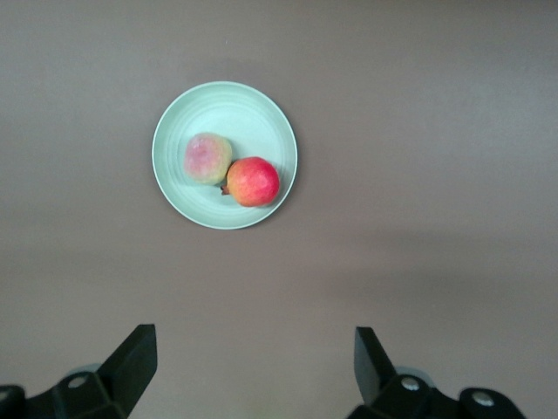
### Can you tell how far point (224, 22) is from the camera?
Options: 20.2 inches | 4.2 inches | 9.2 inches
20.2 inches

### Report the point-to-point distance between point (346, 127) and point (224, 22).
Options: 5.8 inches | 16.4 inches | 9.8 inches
9.8 inches

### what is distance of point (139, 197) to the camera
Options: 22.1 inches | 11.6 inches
22.1 inches

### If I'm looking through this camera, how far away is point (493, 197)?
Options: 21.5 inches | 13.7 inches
21.5 inches

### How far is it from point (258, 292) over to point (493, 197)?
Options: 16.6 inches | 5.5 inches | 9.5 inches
16.6 inches

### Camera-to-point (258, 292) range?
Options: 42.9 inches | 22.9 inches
22.9 inches

